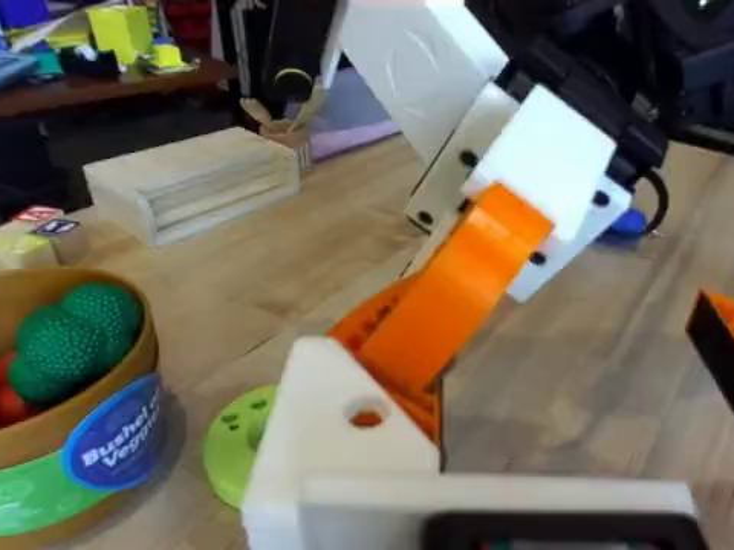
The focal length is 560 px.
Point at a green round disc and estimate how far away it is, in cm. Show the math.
Position in the image: (234, 434)
Edges: (216, 492), (248, 394)
Size in pixels = √((248 - 216)² + (492 - 394)²) = 103 px
True size ≈ 6.5 cm
Distance from the camera = focal length × true size / size in pixels = 560 × 6.5 / 103 = 35.3 cm
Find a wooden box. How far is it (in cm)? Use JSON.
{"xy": [170, 190], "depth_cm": 55.2}
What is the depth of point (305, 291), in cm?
49.9
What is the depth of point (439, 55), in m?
0.226
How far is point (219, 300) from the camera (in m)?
0.479
